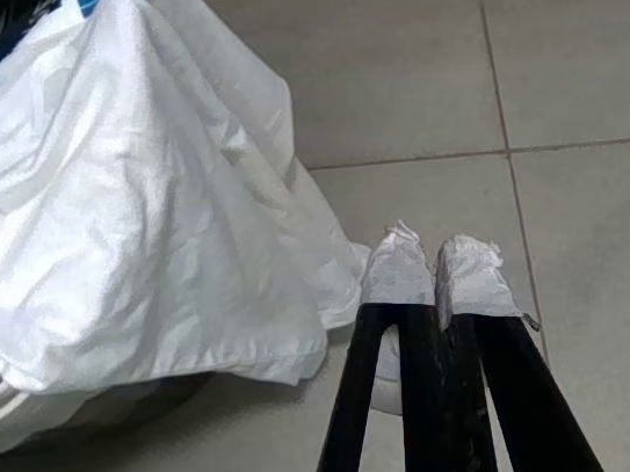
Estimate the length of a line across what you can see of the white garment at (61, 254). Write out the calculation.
True size ≈ 17.7 cm
Edges: (22, 39), (86, 389)
Apparent size = √((86 - 22)² + (389 - 39)²) = 356 px
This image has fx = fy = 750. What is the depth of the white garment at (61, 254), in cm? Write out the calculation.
Depth = focal length × true size / apparent size = 750 × 17.7 / 356 = 37.3 cm
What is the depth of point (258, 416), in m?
0.70
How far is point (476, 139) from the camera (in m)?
0.80
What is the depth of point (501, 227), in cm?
76.0
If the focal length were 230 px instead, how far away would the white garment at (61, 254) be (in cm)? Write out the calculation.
Depth = focal length × true size / apparent size = 230 × 17.7 / 356 = 11.4 cm
